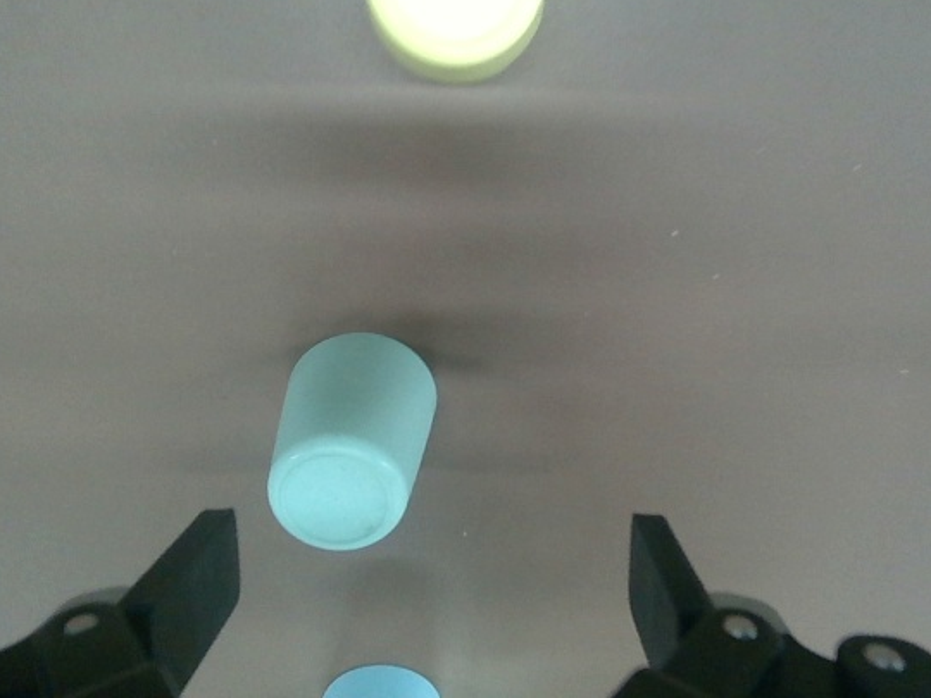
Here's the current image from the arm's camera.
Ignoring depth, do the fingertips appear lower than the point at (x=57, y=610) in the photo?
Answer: no
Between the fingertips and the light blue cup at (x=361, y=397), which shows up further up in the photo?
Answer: the light blue cup at (x=361, y=397)
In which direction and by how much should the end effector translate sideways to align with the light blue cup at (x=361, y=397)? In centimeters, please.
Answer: 4.1 cm to the left
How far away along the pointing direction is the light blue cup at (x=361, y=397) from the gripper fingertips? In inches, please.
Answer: 4.9 in
